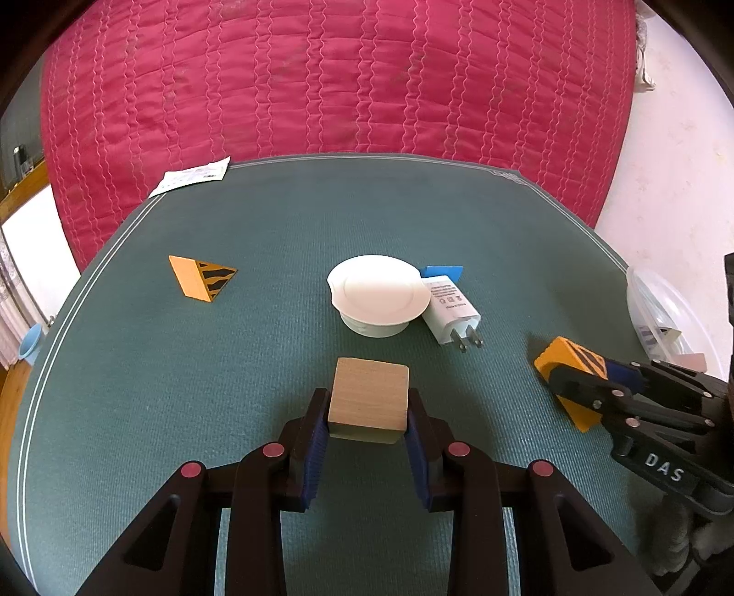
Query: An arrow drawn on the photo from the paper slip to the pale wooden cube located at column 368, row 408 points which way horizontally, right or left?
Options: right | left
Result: right
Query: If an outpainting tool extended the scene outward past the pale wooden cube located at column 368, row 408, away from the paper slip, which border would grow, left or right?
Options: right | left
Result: right
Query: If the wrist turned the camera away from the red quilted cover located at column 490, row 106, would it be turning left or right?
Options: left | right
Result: left
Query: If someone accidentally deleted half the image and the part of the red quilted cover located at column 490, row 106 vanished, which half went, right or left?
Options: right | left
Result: right
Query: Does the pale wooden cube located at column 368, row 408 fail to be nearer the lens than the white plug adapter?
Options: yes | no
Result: no
